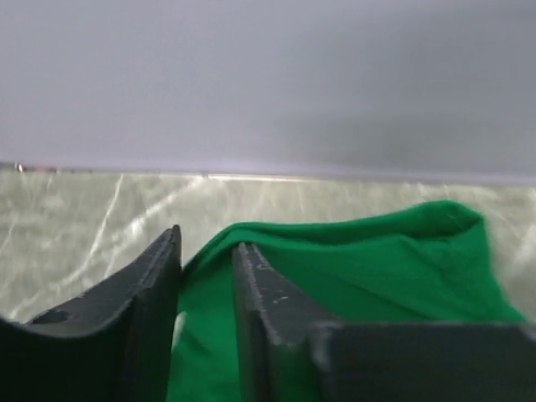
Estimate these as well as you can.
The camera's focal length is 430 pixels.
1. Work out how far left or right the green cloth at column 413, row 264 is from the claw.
right: 12.7 cm
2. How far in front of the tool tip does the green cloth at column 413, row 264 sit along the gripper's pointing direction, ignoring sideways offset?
~5.7 cm
